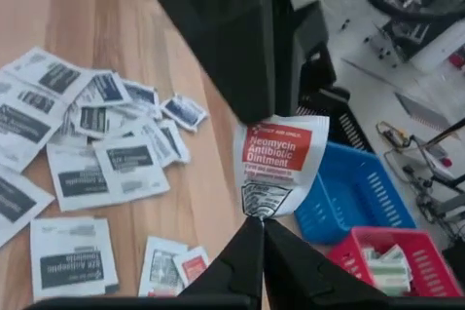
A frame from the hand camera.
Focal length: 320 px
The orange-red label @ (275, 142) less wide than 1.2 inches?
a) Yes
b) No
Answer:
a
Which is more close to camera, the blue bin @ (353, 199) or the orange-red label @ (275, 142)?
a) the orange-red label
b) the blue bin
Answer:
a
